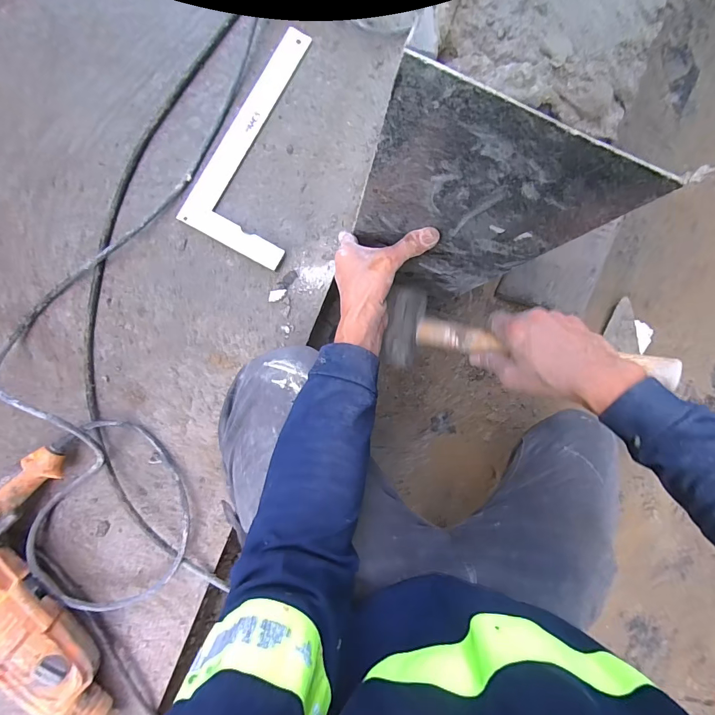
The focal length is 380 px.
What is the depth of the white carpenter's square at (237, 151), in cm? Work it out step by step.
Edge pixels: (311, 39), (204, 234)
Actual size ≈ 34.5 cm
Size in pixels = √((311 − 204)² + (234 − 39)²) = 222 px
Distance from the camera = focal length × actual size ÷ size in pixels = 380 × 34.5 ÷ 222 = 59.1 cm
